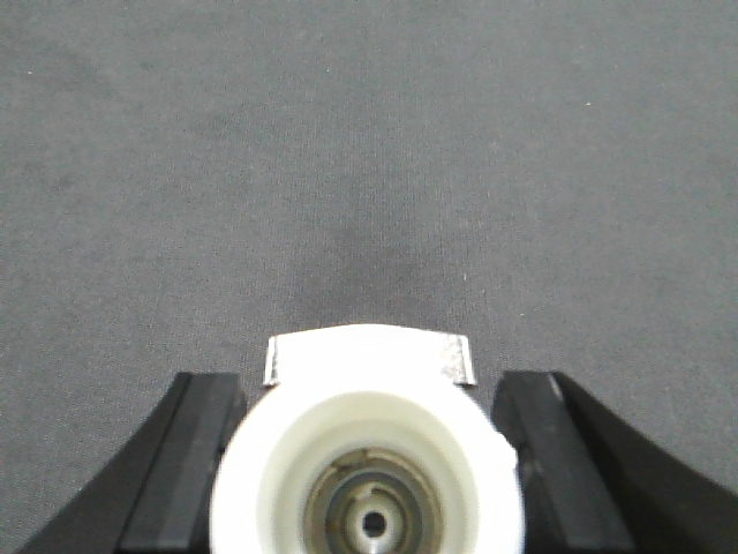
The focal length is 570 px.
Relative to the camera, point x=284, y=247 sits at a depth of 16.8 inches.
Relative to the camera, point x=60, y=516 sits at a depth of 2.9 inches.
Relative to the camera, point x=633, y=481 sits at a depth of 2.9 inches.
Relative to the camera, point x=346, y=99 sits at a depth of 20.1 inches.
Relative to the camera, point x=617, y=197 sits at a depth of 18.4 inches.
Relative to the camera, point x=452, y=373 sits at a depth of 4.5 inches.
